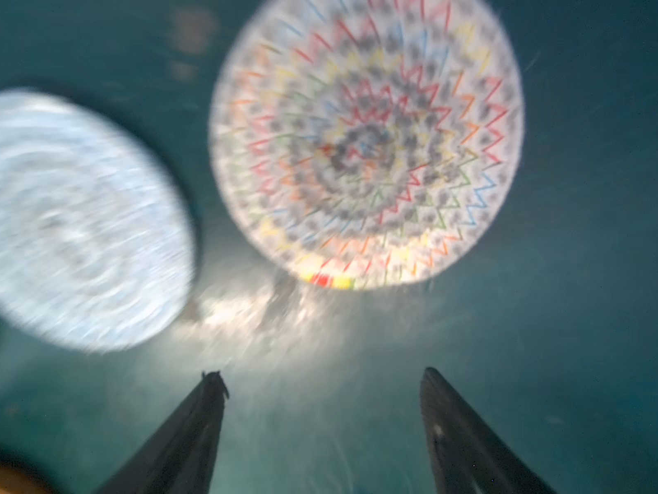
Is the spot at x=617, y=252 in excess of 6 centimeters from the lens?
Yep

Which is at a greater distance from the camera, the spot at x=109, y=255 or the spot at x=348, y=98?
spot at x=109, y=255

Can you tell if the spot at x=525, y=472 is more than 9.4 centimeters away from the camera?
Nope

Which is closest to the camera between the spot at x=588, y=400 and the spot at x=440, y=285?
spot at x=440, y=285

